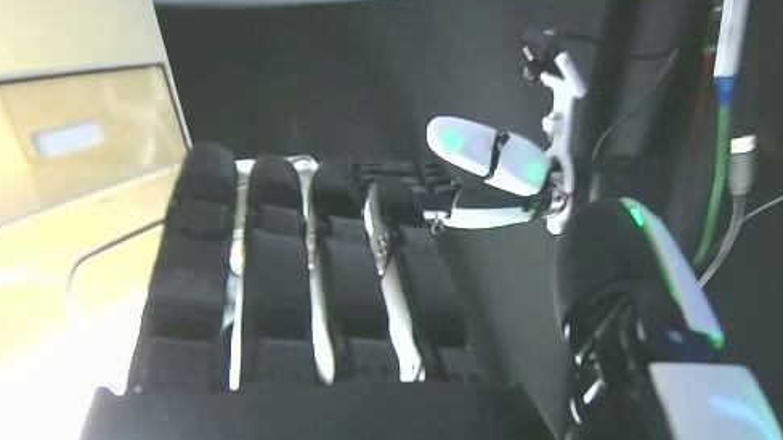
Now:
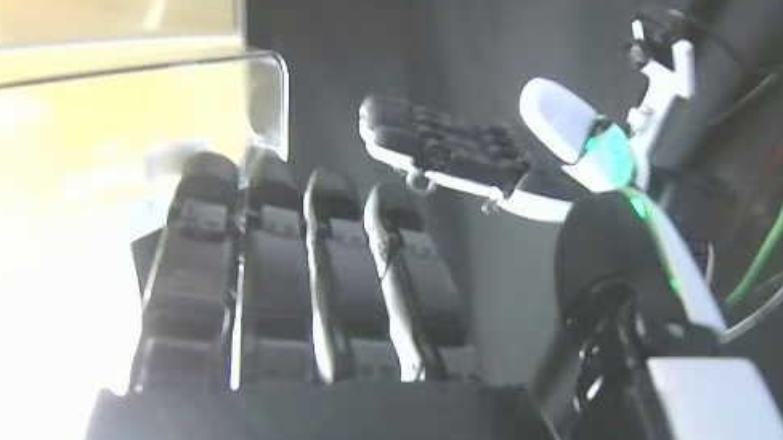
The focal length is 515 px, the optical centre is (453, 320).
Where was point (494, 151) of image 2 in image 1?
[431, 181]
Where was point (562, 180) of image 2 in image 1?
[491, 192]
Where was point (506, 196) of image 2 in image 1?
[447, 216]
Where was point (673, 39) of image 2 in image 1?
[552, 54]
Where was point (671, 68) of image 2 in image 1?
[561, 76]
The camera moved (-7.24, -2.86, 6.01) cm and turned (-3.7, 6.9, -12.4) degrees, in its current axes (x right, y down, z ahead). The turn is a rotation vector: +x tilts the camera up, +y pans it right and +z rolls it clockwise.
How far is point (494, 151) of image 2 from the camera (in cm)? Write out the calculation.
Same point in image 1: (431, 181)
Lens distortion: small
Corrected for the turn = (431, 181) rotated by (3.7, -6.9, 12.4) degrees = (403, 135)
Parallax in x = 403 - 494 = -91 px
Pixels from centre = 403 - 453 = -50 px
Depth = (focal length * move right - pixels from centre * move ahead) / parallax = (515 * (-7.24) - (-50) * 6.01) / (-91) = (-3728.6 - (-300.5)) / (-91) = -3428.1 / (-91) = 37.7 cm
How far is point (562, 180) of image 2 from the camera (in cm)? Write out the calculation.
Same point in image 1: (491, 192)
Lens distortion: small
Corrected for the turn = (491, 192) rotated by (3.7, -6.9, 12.4) degrees = (460, 162)
Parallax in x = 460 - 562 = -102 px
Pixels from centre = 460 - 453 = 7 px
Depth = (focal length * move right - pixels from centre * move ahead) / parallax = (515 * (-7.24) - 7 * 6.01) / (-102) = (-3728.6 - 42.07) / (-102) = -3770.67 / (-102) = 37.0 cm
